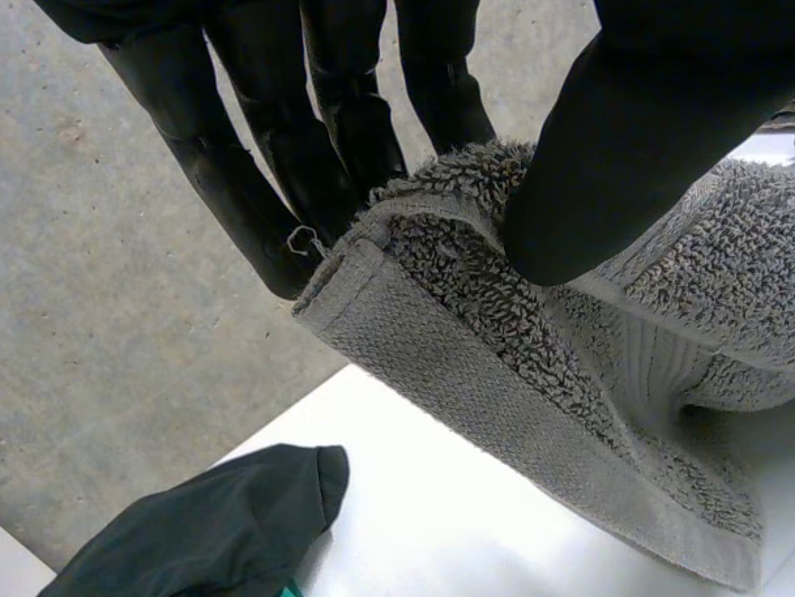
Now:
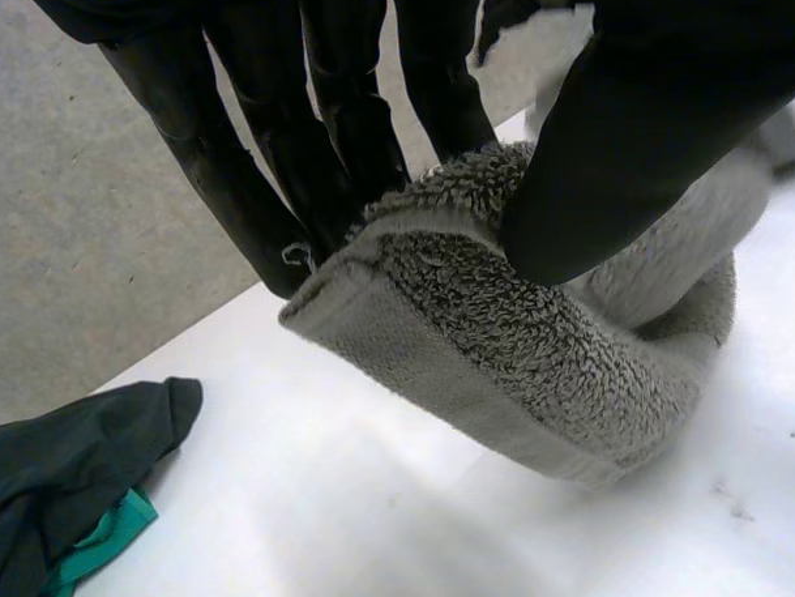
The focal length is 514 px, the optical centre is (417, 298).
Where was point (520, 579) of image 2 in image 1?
out of view
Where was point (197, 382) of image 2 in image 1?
[342, 450]
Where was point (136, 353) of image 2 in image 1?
[272, 410]
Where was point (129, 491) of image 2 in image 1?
[284, 590]
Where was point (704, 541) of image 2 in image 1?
out of view
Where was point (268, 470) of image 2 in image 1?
[443, 574]
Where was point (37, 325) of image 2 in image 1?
[181, 384]
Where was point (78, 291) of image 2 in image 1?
[218, 349]
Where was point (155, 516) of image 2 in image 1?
out of view
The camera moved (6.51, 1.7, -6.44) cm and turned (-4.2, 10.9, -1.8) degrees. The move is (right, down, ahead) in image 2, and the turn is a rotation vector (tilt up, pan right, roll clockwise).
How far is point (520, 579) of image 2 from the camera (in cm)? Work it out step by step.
In image 1: out of view, so can't triangulate
Estimated depth: about 25.1 cm
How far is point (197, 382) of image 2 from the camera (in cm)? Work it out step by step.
In image 1: (342, 450)
Lens distortion: small
With the camera's turn undone = (342, 450) rotated by (4.2, -10.9, 1.8) degrees = (236, 412)
Shift in x = 236 - 197 = 39 px
Pixels from centre = 236 - 417 = -181 px
Depth = (focal length * move right - pixels from centre * move ahead) / shift = (514 * 6.51 - (-181) * (-6.44)) / 39 = (3346.14 - 1165.64) / 39 = 2180.5 / 39 = 55.9 cm
